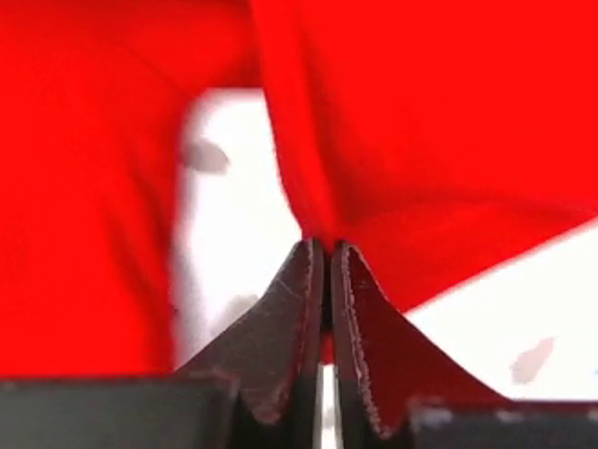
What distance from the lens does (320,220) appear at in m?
0.151

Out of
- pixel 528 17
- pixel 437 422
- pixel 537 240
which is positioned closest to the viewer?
pixel 437 422

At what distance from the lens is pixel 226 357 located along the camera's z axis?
0.089m

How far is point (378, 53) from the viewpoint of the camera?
140 millimetres

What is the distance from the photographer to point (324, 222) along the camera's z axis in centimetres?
15.1

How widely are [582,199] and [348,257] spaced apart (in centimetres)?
5.7

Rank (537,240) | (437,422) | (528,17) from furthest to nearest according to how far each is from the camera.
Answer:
(537,240)
(528,17)
(437,422)

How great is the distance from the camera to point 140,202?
0.506 ft

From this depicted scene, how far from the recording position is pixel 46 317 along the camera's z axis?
165 mm

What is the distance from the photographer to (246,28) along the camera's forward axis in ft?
0.462

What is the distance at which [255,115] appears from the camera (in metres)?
0.148

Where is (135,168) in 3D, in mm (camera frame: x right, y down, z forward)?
(-34, -12, 151)

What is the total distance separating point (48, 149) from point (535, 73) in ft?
0.333

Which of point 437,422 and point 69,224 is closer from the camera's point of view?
point 437,422

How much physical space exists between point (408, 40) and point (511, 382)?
9.0 cm

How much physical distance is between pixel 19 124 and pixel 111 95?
0.020 meters

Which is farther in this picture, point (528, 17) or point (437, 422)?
point (528, 17)

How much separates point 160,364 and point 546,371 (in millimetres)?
93

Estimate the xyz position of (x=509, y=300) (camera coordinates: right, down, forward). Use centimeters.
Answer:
(5.0, 1.8, 16.8)

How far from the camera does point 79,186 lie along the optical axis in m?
0.152

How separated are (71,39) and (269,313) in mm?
74

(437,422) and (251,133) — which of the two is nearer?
(437,422)

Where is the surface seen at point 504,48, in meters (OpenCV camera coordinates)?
(0.041, -0.036, 0.140)
